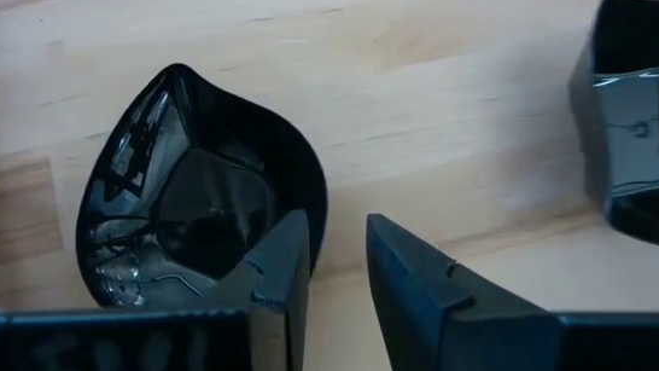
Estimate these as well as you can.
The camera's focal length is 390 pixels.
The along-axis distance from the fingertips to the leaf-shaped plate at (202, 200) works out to 3.8 centimetres.
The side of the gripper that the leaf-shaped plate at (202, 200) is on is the left.
